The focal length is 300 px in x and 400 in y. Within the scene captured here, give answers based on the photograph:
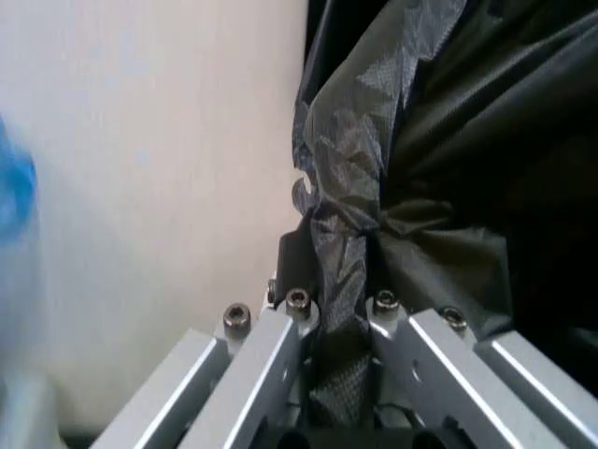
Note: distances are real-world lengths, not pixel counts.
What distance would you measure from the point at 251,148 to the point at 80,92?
0.18 metres

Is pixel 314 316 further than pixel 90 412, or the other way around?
pixel 90 412

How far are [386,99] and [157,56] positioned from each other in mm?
279

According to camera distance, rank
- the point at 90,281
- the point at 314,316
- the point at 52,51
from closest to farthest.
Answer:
the point at 314,316
the point at 52,51
the point at 90,281

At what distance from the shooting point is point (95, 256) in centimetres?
35.4

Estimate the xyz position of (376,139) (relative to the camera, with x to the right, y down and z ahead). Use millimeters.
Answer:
(30, -25, 116)

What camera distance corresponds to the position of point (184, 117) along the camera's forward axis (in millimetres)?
327

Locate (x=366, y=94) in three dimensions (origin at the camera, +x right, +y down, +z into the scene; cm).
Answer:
(2.7, -3.8, 11.8)

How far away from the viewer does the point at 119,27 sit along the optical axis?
0.979 ft

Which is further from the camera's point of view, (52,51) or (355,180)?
(52,51)

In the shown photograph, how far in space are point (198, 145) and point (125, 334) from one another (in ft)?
0.68

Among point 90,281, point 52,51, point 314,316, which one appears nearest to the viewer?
point 314,316

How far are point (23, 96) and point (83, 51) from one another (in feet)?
0.23

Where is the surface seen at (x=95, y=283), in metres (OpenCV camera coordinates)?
(-0.243, 0.053, 0.362)

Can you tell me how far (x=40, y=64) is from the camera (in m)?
0.30

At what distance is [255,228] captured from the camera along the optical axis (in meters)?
0.37

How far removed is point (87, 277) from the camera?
14.14 inches

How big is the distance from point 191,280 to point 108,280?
9.7 cm

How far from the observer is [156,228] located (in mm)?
355

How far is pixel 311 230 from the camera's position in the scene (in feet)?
0.39

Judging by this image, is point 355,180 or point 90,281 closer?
point 355,180

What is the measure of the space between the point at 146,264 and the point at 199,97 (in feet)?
0.53

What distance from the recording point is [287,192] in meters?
0.37
